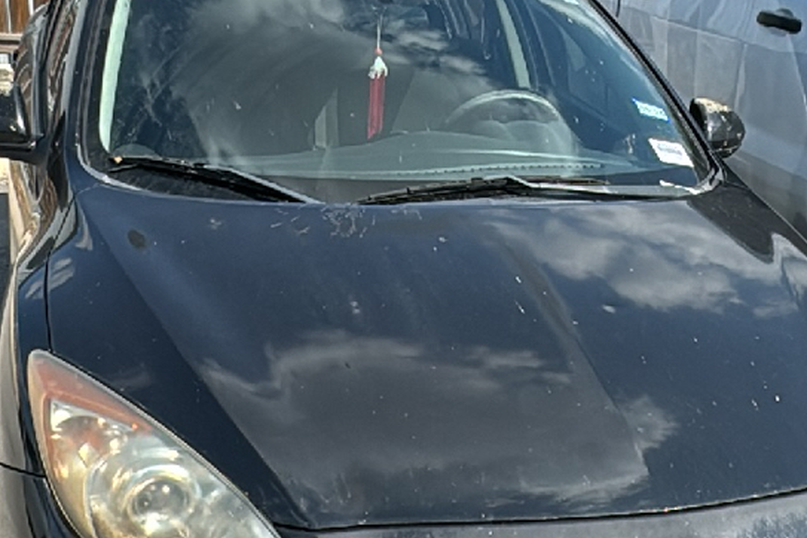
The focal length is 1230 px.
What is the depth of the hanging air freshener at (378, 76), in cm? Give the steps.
Opposite edges: (379, 16), (376, 137)
True size ~ 30.1 cm
Size in the image = sqrt((379 - 376)**2 + (137 - 16)**2) = 121 px
Depth = focal length * true size / size in the image = 1230 * 30.1 / 121 = 306.0 cm
